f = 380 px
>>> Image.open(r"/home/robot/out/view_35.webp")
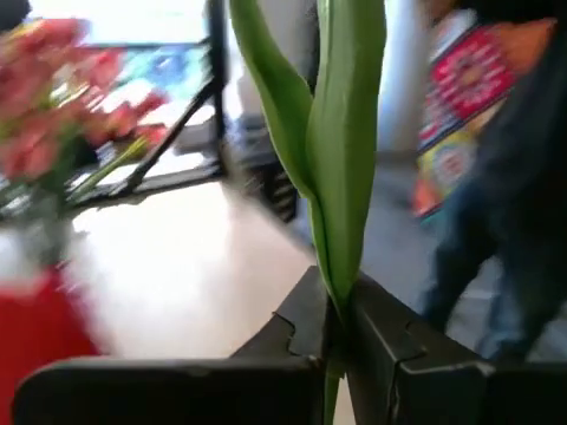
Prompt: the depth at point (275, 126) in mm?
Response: 96 mm

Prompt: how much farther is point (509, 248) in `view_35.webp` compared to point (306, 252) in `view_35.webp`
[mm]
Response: 197 mm

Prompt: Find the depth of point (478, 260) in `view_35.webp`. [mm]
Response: 1015 mm

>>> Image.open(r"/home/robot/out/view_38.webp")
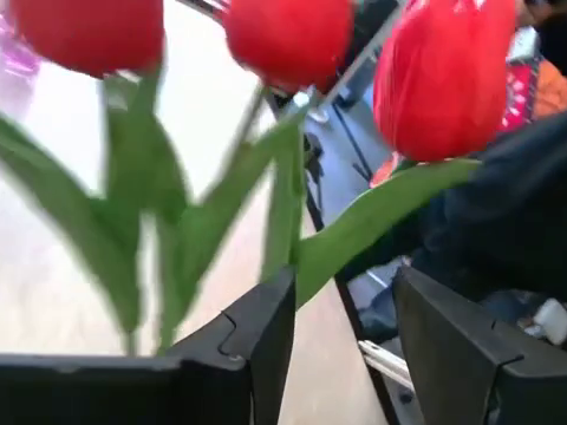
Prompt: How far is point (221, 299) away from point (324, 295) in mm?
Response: 142 mm

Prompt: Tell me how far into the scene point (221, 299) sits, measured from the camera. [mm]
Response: 378 mm

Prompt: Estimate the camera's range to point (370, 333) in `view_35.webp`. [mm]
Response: 72 mm

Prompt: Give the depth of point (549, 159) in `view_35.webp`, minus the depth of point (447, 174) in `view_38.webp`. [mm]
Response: 599 mm

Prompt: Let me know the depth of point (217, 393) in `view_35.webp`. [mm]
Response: 35 mm

